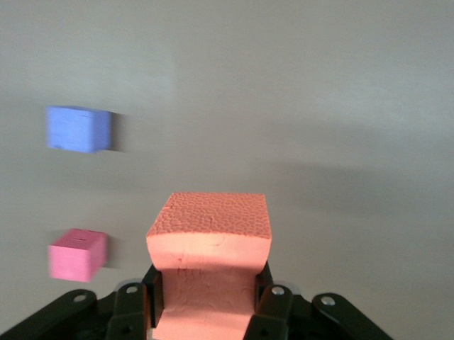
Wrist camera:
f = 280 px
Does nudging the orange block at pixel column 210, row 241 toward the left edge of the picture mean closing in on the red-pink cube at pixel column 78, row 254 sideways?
yes

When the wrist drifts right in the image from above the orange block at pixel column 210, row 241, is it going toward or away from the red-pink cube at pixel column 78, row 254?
away from

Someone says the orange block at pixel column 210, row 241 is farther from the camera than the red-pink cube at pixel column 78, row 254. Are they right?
no

